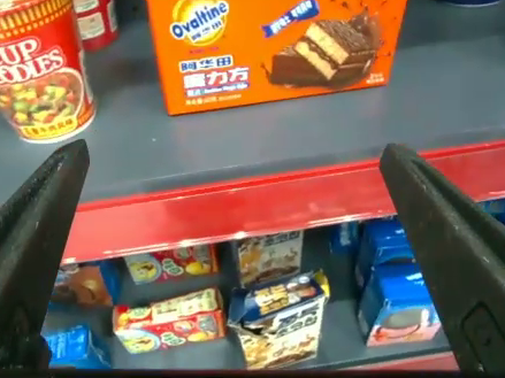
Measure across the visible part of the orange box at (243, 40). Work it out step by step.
Actual span ≈ 19.8 cm
Edge pixels: (153, 40), (397, 40)
Span in the image = 397 − 153 = 244 px
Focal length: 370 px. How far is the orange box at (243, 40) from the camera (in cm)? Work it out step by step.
Distance from the camera = focal length × actual span / span in the image = 370 × 19.8 / 244 = 30.0 cm
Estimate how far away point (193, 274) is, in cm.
77.0
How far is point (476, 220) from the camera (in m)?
0.09
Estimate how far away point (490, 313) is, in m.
0.08
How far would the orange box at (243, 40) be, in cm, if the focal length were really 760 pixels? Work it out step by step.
Distance from the camera = focal length × actual span / span in the image = 760 × 19.8 / 244 = 61.7 cm
